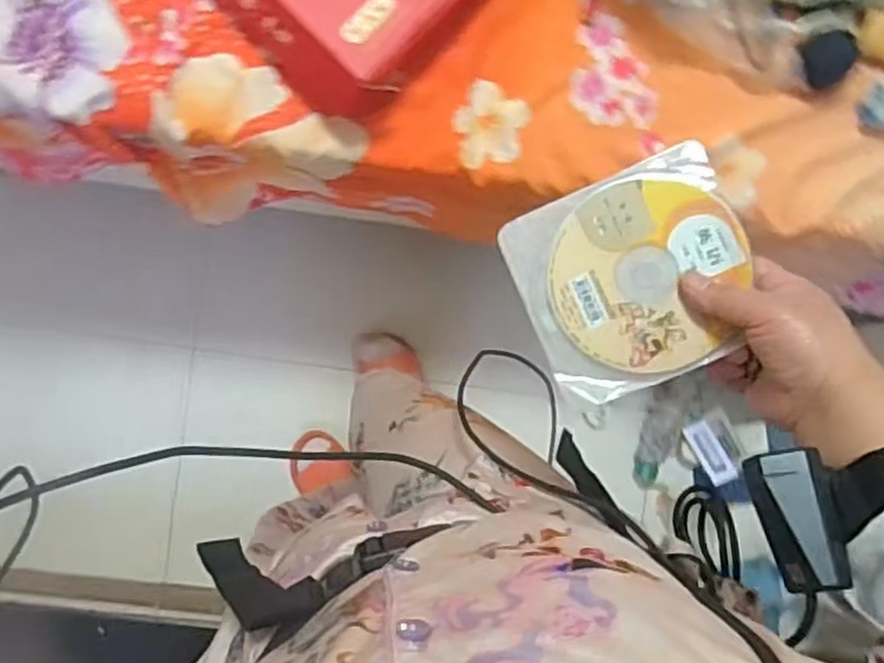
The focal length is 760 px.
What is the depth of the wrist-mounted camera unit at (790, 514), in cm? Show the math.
Opposite edges: (778, 451), (817, 594)
Physical size ~ 7.4 cm
Size in pixels = sqrt((817 - 778)**2 + (594 - 451)**2) = 148 px
Distance = focal length * physical size / size in pixels = 760 * 7.4 / 148 = 38.0 cm
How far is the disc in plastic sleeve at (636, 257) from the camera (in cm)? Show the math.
Opposite edges: (532, 327), (744, 231)
Physical size ~ 14.1 cm
Size in pixels = sqrt((744 - 532)**2 + (327 - 231)**2) = 233 px
Distance = focal length * physical size / size in pixels = 760 * 14.1 / 233 = 46.0 cm
